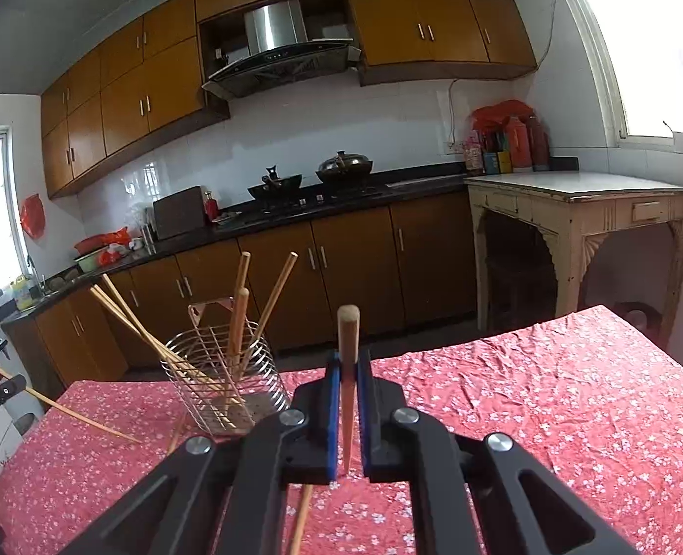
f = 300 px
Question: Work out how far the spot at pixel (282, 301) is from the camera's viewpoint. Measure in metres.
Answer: Its depth is about 1.519 metres.

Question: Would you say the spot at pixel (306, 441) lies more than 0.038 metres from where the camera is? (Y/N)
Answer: Y

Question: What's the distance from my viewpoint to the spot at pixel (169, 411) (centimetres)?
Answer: 40.4 centimetres, roughly.

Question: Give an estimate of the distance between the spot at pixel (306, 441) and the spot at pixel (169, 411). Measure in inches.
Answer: I'd say 18.3 inches.

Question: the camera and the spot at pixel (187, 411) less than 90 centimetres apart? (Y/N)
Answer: Y

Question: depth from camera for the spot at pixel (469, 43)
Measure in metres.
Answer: Estimated at 1.227 metres.

